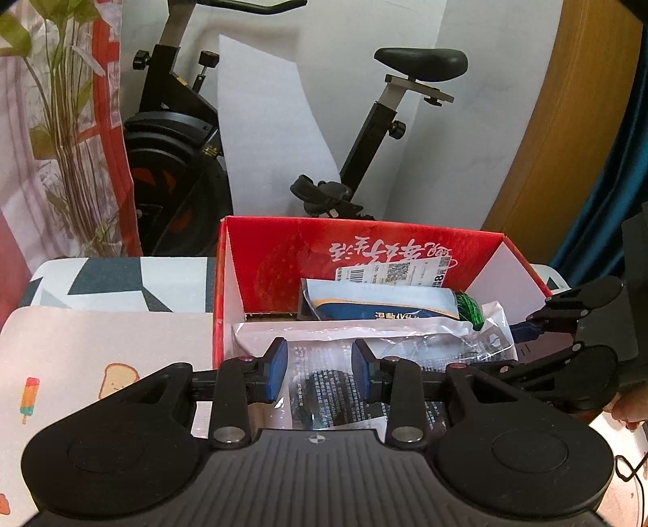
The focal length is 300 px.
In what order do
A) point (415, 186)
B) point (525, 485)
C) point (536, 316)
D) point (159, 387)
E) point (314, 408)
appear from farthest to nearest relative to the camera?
point (415, 186) → point (536, 316) → point (314, 408) → point (159, 387) → point (525, 485)

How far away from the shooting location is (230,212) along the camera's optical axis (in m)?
0.780

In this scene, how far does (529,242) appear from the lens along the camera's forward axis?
67.3cm

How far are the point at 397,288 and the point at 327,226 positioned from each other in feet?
0.332

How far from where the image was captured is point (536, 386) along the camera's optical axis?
15.2 centimetres

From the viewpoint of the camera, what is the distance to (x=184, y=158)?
0.682 meters

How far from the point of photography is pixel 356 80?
87.1cm

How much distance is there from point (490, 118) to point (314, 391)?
0.795 metres

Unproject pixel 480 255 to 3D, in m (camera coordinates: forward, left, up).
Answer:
(0.314, -0.187, 0.020)

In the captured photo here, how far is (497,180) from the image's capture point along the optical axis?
63.2 cm

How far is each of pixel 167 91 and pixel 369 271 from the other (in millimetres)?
666

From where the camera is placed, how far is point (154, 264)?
1.165ft

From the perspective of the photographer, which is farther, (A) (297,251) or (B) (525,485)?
(A) (297,251)

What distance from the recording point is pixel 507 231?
631 mm

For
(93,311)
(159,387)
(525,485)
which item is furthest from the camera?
(93,311)

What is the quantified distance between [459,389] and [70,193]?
0.568m

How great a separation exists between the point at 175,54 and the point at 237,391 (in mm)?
771

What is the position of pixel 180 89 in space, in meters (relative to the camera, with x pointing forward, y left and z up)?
(0.577, 0.334, 0.441)

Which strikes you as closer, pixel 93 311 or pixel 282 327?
pixel 282 327

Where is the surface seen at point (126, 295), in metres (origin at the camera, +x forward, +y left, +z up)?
(0.306, 0.228, -0.027)

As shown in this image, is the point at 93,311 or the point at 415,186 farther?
the point at 415,186

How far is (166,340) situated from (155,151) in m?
0.596

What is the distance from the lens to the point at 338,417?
17.6 cm
